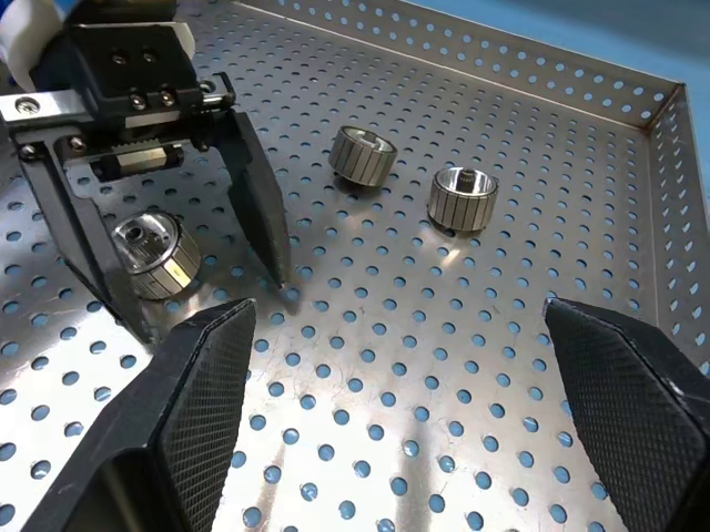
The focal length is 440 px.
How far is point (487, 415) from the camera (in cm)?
18.4
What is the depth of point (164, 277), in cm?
19.0
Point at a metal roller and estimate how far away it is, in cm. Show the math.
Position in the image: (464, 193)
Edges: (430, 192), (494, 205)
Size in the image = sqrt((494 - 430)^2 + (205 - 192)^2) = 65 px
Physical size ≈ 3.5 cm
Depth = focal length * physical size / size in the image = 440 * 3.5 / 65 = 23.7 cm
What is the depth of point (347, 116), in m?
0.300
